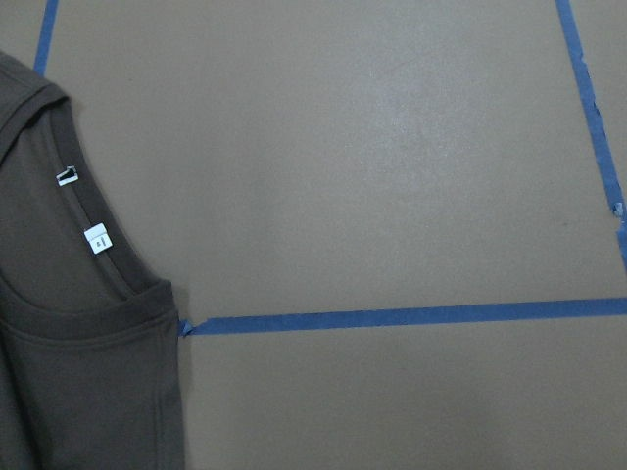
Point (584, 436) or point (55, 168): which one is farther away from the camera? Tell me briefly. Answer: point (55, 168)
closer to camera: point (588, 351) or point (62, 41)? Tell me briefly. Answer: Looks like point (588, 351).
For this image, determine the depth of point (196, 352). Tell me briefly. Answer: I'd estimate 27.1 centimetres.
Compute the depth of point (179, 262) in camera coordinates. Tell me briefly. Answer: It's roughly 29.0 centimetres from the lens.
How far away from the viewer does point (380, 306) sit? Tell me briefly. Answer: I'd say 27.3 centimetres.
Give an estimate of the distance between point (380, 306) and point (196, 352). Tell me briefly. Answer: Around 11.4 centimetres.
